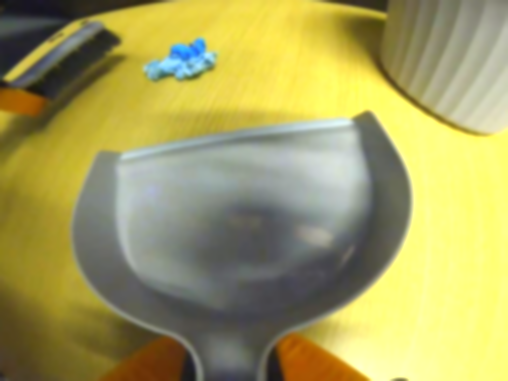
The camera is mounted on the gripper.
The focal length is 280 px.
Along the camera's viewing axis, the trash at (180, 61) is 25 cm out.
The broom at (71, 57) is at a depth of 22 cm.
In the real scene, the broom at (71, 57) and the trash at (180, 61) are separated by 13 cm, point to point.
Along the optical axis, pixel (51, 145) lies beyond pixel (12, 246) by 5 cm.
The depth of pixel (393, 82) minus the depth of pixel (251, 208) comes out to 7 cm.
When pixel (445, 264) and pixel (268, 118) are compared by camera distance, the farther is pixel (268, 118).
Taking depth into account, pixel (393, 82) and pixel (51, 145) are 36 cm apart.
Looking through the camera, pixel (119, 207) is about 17 cm away.
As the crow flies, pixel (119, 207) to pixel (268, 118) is 14 cm.
